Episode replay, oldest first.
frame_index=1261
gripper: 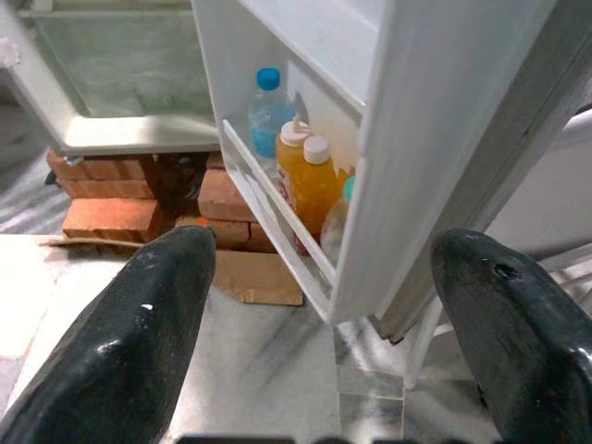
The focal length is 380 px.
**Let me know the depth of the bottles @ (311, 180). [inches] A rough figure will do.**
18 in from the camera.

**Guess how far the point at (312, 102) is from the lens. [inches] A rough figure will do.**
18 in from the camera.

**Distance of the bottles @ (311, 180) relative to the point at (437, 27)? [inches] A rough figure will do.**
Around 11 in.

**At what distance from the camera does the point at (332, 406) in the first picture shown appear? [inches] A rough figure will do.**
It's about 29 in away.

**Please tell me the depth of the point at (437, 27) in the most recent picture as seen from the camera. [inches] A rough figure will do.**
7 in or so.

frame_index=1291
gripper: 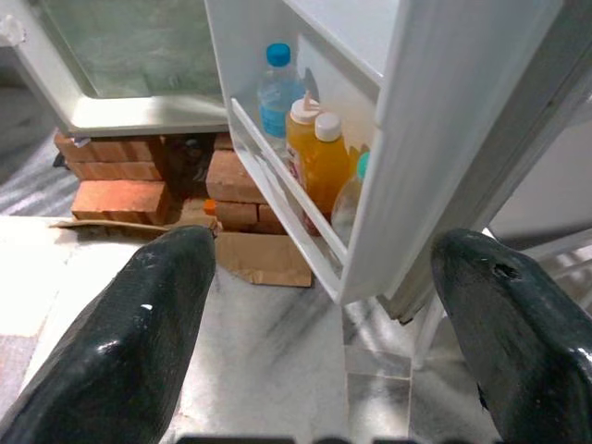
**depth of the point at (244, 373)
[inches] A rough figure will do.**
I'd estimate 30 in.

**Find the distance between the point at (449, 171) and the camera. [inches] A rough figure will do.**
Roughly 11 in from the viewpoint.

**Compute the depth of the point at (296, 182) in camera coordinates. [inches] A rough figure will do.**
Roughly 17 in.

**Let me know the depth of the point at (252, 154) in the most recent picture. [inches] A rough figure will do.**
24 in from the camera.

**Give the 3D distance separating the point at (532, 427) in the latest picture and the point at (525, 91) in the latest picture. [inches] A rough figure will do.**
Looks like 9 in.

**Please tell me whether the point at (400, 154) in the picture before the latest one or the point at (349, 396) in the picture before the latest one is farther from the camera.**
I'd go with the point at (349, 396) in the picture before the latest one.

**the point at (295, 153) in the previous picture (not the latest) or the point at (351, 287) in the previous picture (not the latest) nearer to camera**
The point at (351, 287) in the previous picture (not the latest) is the nearer one.

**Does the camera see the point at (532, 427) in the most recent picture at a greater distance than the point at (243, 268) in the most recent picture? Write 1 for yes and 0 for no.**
0

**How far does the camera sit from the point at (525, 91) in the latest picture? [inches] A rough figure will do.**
9 in.

